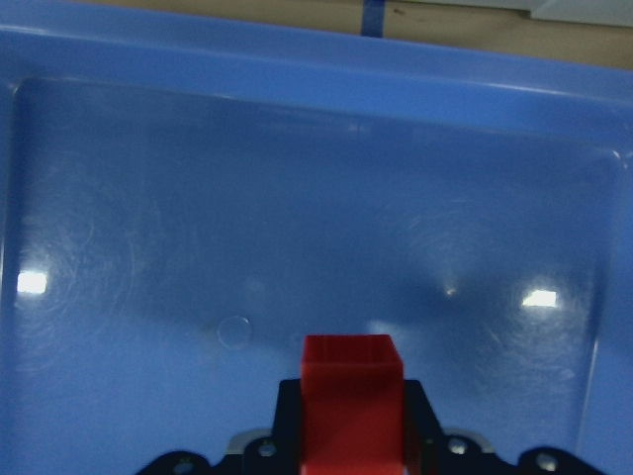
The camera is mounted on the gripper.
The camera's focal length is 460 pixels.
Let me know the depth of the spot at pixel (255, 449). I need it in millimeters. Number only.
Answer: 112
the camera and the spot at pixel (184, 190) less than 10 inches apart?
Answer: Yes.
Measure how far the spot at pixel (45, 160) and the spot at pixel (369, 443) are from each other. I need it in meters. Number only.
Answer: 0.187
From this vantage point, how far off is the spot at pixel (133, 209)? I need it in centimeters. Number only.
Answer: 21.3
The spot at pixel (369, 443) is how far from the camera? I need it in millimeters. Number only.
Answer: 141
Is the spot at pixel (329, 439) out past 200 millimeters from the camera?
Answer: No.
